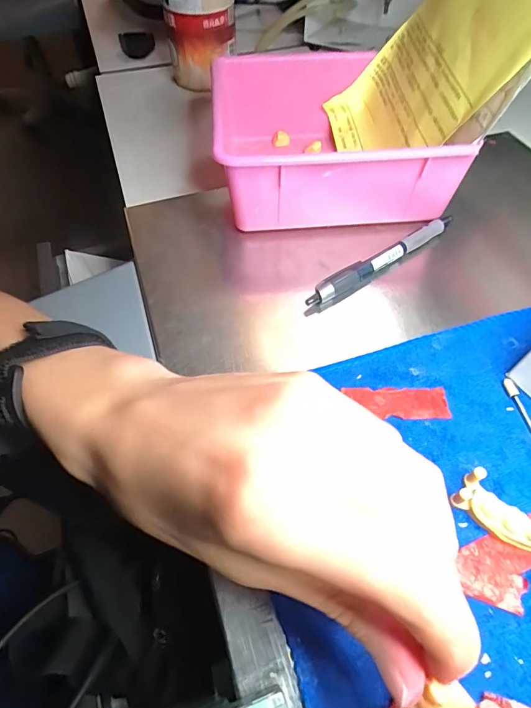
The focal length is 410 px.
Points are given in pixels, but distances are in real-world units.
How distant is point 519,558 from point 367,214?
235mm

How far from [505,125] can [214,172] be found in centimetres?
28.2

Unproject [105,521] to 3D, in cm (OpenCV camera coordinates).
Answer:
(-10.7, 11.2, 27.5)

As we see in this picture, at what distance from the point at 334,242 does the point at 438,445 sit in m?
0.165

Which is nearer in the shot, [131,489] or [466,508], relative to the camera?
[131,489]

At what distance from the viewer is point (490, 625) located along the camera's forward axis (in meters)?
0.179

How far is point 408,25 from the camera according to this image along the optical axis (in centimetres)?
32.4

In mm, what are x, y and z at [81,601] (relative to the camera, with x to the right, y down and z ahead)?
(-124, 167, 278)

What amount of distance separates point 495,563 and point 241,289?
0.210m

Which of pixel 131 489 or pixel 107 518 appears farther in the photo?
pixel 107 518

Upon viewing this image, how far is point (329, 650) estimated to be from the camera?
0.578ft

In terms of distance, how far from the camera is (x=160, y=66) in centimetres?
47.3

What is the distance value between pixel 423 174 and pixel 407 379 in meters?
0.143

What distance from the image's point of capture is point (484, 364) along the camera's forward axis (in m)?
0.249

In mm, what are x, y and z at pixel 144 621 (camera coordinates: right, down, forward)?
(-81, 178, 274)

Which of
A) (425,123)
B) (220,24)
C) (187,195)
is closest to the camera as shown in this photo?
(425,123)

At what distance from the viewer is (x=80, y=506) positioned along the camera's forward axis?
0.269m

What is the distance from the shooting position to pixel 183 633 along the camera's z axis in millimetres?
273

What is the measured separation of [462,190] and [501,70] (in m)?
0.248

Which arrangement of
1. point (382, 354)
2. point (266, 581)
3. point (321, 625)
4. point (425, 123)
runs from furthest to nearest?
point (425, 123) → point (382, 354) → point (321, 625) → point (266, 581)

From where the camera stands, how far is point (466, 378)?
0.244 metres

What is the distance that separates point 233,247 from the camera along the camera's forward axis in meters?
0.308
